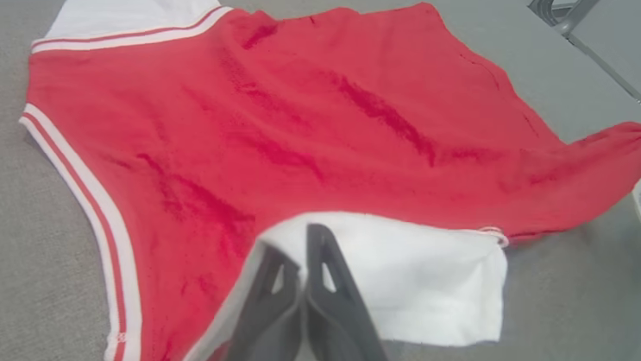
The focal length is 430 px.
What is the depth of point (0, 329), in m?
0.189
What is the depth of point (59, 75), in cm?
26.9
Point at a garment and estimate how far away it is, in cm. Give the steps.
Position in the image: (224, 121)
Edge pixels: (63, 176), (579, 223)
Size in pixels = √((579 - 63)² + (223 - 176)²) = 518 px
Real size ≈ 35.0 cm
Distance = focal length · real size / size in pixels = 430 · 35.0 / 518 = 29.1 cm
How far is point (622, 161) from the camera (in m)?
0.326
